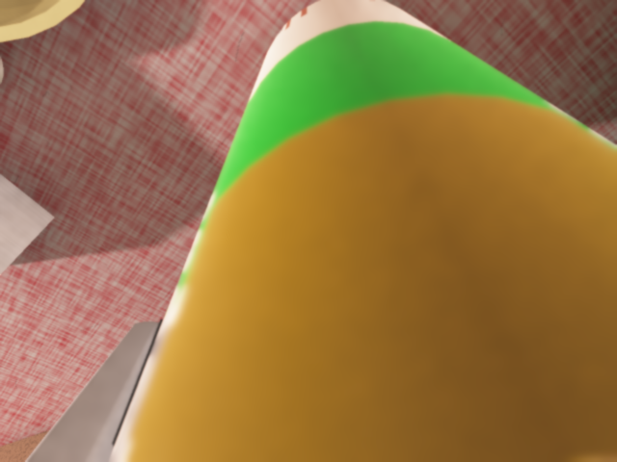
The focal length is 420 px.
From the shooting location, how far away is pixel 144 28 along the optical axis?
0.122 m

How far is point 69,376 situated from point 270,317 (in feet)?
0.784

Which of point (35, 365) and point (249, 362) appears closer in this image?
point (249, 362)

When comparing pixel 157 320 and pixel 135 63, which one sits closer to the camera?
pixel 135 63

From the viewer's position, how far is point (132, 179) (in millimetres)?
150

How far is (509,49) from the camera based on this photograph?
0.411 ft

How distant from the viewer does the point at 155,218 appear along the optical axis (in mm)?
159

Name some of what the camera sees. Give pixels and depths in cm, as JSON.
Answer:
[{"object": "can", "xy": [391, 267], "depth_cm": 1.8}]

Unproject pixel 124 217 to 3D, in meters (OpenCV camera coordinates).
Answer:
(-0.070, -0.005, 0.159)

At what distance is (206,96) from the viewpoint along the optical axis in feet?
0.436

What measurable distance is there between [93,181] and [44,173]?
17 millimetres

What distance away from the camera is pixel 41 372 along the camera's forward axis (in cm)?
21.1

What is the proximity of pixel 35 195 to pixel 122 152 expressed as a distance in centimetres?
4.0

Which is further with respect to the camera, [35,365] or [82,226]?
[35,365]

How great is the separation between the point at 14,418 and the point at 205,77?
0.228 metres

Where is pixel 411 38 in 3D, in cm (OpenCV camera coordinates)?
(1.4, -2.6, 5.7)

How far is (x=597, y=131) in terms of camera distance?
140 millimetres

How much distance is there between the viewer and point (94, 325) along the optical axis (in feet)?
0.629
